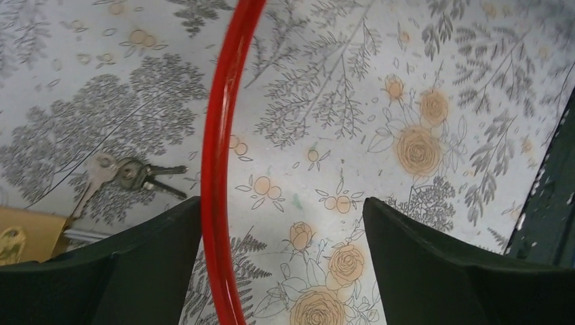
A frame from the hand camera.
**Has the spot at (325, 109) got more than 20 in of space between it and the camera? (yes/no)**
No

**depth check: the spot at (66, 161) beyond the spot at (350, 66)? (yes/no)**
No

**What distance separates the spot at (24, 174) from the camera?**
~6.8 in

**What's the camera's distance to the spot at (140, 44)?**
~7.8 in

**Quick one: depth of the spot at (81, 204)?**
~7.0 in

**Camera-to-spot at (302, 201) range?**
~8.2 in

